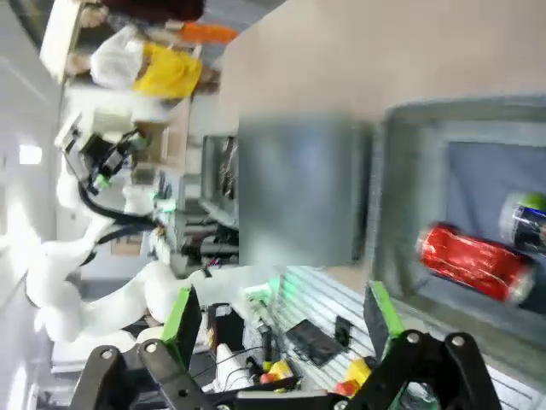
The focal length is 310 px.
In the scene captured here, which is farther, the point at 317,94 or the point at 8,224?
the point at 8,224

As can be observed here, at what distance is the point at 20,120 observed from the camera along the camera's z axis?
2786 millimetres

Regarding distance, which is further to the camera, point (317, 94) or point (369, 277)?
point (317, 94)

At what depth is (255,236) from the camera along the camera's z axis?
0.587 meters

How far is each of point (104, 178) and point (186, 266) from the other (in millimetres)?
1891

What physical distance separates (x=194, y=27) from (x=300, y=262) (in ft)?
7.591

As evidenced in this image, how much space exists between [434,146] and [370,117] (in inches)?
5.17

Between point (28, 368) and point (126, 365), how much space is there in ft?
13.079

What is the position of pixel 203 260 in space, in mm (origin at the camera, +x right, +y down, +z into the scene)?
(-578, 404, 2475)

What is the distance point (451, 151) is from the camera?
316 millimetres

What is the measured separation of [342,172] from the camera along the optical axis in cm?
38.7

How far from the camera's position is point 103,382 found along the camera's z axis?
0.250 feet

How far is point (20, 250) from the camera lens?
2.824m

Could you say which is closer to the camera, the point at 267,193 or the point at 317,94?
the point at 317,94

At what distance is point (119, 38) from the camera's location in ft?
6.568

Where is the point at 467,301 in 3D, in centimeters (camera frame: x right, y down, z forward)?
(21.9, 10.2, 29.0)

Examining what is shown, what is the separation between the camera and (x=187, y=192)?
2403mm
